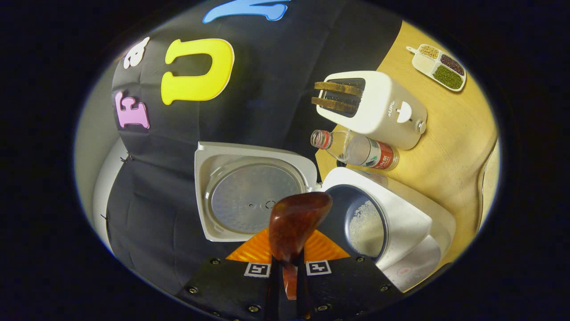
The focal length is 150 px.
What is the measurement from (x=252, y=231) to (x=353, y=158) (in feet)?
0.788

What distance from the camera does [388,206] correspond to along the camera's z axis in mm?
133

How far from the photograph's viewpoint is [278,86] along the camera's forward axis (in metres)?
0.406

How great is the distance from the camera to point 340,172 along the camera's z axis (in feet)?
0.762

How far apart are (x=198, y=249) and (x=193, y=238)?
0.108m

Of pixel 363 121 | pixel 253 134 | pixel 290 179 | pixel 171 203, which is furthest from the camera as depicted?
pixel 171 203

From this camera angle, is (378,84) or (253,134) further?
(253,134)

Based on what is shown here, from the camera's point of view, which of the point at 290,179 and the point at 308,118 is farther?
the point at 308,118

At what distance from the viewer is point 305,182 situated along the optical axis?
25.7cm

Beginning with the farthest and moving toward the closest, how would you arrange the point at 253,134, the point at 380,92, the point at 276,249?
the point at 253,134 > the point at 380,92 > the point at 276,249

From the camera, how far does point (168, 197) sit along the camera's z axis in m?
0.735

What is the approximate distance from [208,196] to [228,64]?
43.4cm

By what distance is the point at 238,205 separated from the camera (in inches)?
8.78

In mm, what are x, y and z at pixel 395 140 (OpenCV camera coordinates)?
(185, -45, 188)

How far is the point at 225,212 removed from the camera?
21.9cm

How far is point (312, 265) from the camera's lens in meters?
0.066

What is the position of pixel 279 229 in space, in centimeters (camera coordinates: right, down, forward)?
(-0.3, 4.3, 7.5)

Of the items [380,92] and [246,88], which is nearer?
[380,92]

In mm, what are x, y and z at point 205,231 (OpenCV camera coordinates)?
(-149, 141, 209)

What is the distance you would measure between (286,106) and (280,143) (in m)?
0.171

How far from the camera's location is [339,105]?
0.222 meters

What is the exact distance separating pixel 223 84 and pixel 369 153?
18.49 inches

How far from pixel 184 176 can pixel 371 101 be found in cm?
86.4
